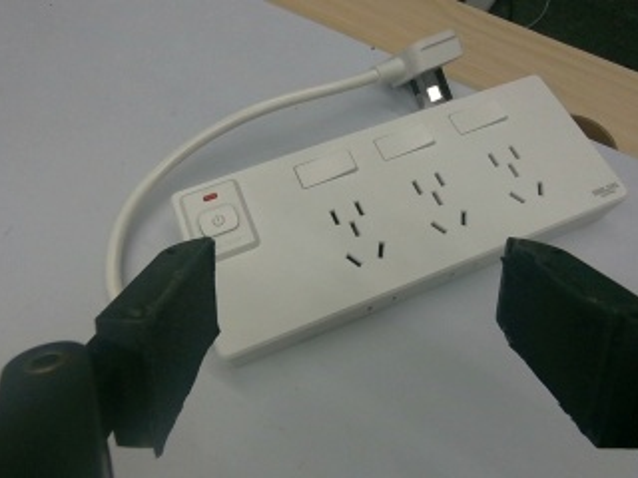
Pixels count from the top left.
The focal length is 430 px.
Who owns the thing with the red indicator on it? Can't tell from the photo.
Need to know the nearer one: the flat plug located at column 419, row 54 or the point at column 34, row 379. The point at column 34, row 379
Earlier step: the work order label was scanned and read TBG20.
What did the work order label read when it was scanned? TBG20
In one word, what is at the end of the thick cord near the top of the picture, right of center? Plug
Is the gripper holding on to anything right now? No, nothing; it's open.
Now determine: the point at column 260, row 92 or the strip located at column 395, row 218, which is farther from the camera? The point at column 260, row 92
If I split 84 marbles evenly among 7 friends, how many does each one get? Each friend gets 12 marbles.
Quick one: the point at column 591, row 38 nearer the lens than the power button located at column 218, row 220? No
